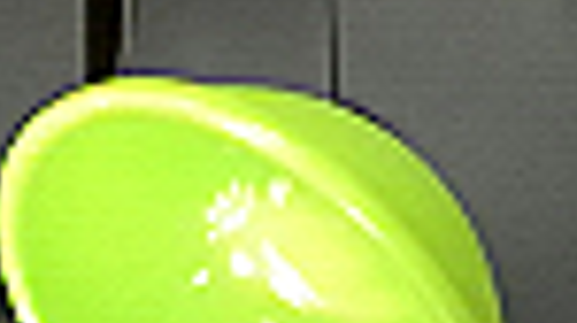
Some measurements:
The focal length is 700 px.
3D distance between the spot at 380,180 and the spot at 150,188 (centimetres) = 6
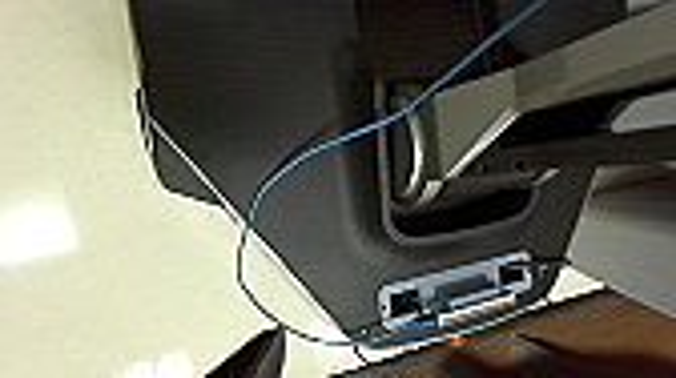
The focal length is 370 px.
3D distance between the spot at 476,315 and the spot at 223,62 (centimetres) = 43
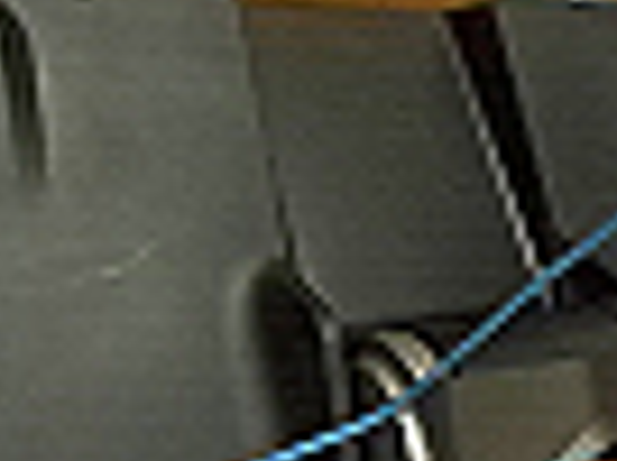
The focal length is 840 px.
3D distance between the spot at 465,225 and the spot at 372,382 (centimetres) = 21
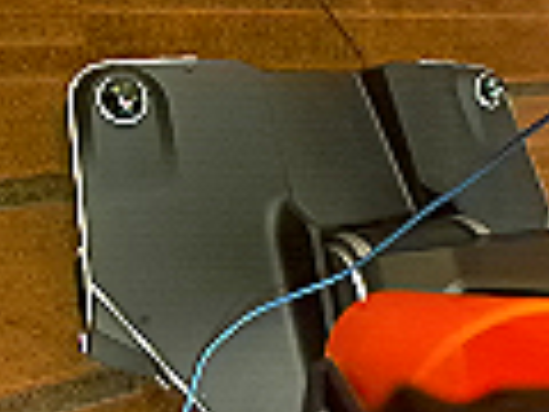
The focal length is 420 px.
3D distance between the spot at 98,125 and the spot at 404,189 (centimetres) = 40
